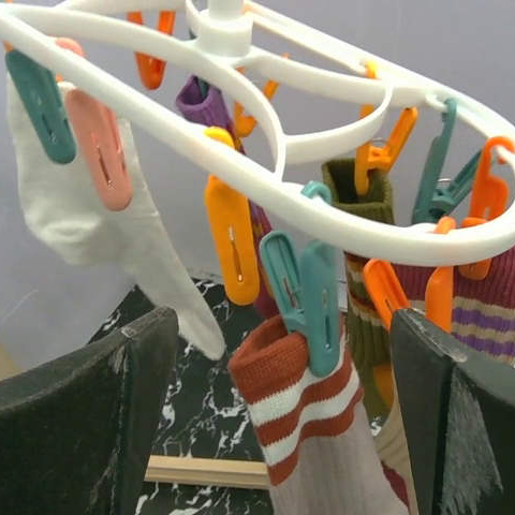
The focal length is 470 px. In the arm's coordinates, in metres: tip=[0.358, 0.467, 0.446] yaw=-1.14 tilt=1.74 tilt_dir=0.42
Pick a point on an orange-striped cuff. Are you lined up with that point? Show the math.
Orange-striped cuff: pixel (311, 398)
Going straight down, the gripper lands at: (292, 389)
Offset right in the picture: about 0.007 m
Offset up in the picture: about 0.005 m
Picture right, in the arm's axes = (cos(yaw), sin(yaw)) = (cos(-1.14), sin(-1.14)) = (0.418, -0.909)
Picture up, in the arm's axes = (-sin(yaw), cos(yaw)) = (0.909, 0.418)
Move = offset right * picture right + offset up * picture up = 0.007 * (0.418, -0.909) + 0.005 * (0.909, 0.418) = (0.007, -0.004) m
New position = tip + move = (0.358, 0.467) + (0.007, -0.004) = (0.365, 0.463) m
Distance to move = sqrt(0.007^2 + (-0.004)^2) = 0.008 m
Lined up (within 0.02 m)? 0.008 < 0.02, so yes
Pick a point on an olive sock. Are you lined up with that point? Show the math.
Olive sock: pixel (371, 196)
Going straight down, the gripper lands at: (292, 389)
Offset right in the picture: about 0.043 m
Offset up in the picture: about 0.113 m
Picture right, in the arm's axes = (cos(yaw), sin(yaw)) = (cos(-1.14), sin(-1.14)) = (0.418, -0.909)
Picture up, in the arm's axes = (-sin(yaw), cos(yaw)) = (0.909, 0.418)
Move = offset right * picture right + offset up * picture up = 0.043 * (0.418, -0.909) + 0.113 * (0.909, 0.418) = (0.121, 0.008) m
New position = tip + move = (0.358, 0.467) + (0.121, 0.008) = (0.479, 0.475) m
Distance to move = sqrt(0.121^2 + 0.008^2) = 0.121 m
Lined up (within 0.02 m)? 0.121 >= 0.02, so no
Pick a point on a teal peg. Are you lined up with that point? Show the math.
Teal peg: pixel (305, 283)
Going straight down, the gripper lands at: (292, 389)
Offset right in the picture: about 0.007 m
Offset up in the picture: about 0.024 m
Picture right, in the arm's axes = (cos(yaw), sin(yaw)) = (cos(-1.14), sin(-1.14)) = (0.418, -0.909)
Picture up, in the arm's axes = (-sin(yaw), cos(yaw)) = (0.909, 0.418)
Move = offset right * picture right + offset up * picture up = 0.007 * (0.418, -0.909) + 0.024 * (0.909, 0.418) = (0.025, 0.004) m
New position = tip + move = (0.358, 0.467) + (0.025, 0.004) = (0.383, 0.471) m
Distance to move = sqrt(0.025^2 + 0.004^2) = 0.025 m
Lined up (within 0.02 m)? 0.025 >= 0.02, so no
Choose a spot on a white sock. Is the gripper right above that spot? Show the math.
White sock: pixel (97, 230)
Going straight down, the gripper lands at: (292, 389)
Offset right in the picture: about -0.142 m
Offset up in the picture: about 0.162 m
Picture right, in the arm's axes = (cos(yaw), sin(yaw)) = (cos(-1.14), sin(-1.14)) = (0.418, -0.909)
Picture up, in the arm's axes = (-sin(yaw), cos(yaw)) = (0.909, 0.418)
Move = offset right * picture right + offset up * picture up = -0.142 * (0.418, -0.909) + 0.162 * (0.909, 0.418) = (0.088, 0.197) m
New position = tip + move = (0.358, 0.467) + (0.088, 0.197) = (0.446, 0.664) m
Distance to move = sqrt(0.088^2 + 0.197^2) = 0.216 m
Lined up (within 0.02 m)? 0.216 >= 0.02, so no
